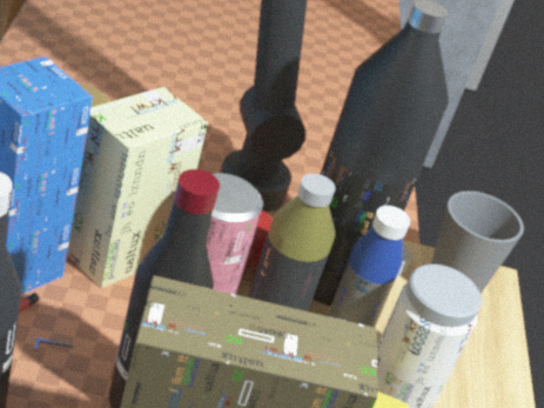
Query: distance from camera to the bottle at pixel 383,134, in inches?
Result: 34.0 inches.
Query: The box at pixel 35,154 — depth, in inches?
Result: 31.5 inches.
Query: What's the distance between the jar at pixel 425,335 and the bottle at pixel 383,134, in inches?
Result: 6.9 inches.
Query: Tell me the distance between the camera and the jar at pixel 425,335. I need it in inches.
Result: 32.9 inches.
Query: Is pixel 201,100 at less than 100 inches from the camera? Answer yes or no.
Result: Yes.
